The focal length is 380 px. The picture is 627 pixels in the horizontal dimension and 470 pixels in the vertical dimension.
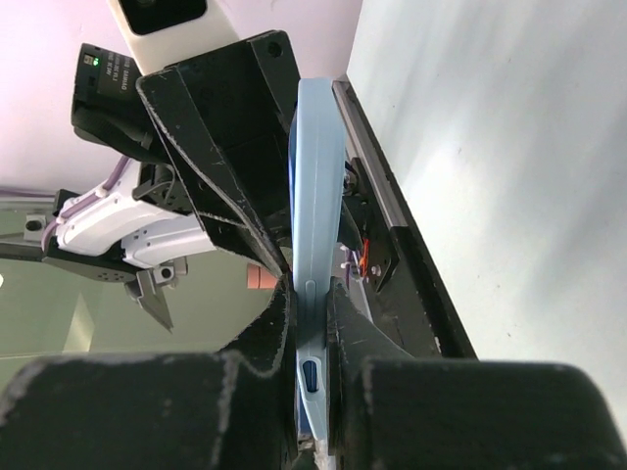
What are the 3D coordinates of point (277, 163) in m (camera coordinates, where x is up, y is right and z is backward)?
(0.045, -0.024, -0.230)

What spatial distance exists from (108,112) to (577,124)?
0.289 m

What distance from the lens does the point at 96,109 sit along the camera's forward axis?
0.813ft

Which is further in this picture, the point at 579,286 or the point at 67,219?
the point at 67,219

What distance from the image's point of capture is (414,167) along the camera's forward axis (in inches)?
15.88

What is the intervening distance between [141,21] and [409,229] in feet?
1.041

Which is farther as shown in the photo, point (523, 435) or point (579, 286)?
point (579, 286)

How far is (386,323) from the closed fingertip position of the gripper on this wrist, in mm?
331

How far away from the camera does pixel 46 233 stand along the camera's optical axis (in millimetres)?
419

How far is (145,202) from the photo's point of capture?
36.5cm

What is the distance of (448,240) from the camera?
0.343 metres

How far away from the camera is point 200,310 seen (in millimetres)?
1142

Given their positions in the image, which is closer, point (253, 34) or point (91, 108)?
point (91, 108)

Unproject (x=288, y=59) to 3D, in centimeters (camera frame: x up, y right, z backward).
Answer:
(9.5, -1.6, -20.3)

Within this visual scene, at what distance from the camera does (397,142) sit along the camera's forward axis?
1.457ft

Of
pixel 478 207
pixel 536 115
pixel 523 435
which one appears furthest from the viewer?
pixel 478 207

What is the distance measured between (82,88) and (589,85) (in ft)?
0.986

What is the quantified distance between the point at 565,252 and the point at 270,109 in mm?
189

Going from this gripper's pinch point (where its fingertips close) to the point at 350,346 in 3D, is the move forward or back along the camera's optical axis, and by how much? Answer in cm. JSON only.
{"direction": "back", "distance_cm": 7.1}

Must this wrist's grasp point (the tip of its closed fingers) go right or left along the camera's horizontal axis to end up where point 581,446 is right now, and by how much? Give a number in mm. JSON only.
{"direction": "right", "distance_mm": 21}

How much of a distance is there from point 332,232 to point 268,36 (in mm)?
139

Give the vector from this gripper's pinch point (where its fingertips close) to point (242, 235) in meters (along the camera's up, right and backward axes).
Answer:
(0.018, -0.043, -0.074)

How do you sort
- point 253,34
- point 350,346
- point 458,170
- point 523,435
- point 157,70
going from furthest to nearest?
point 253,34 → point 458,170 → point 157,70 → point 350,346 → point 523,435

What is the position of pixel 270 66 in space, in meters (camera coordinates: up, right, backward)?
(0.090, -0.025, -0.200)

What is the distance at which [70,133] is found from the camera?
68.9cm

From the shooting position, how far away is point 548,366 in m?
0.033

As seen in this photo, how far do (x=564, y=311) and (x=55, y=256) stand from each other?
0.475 meters
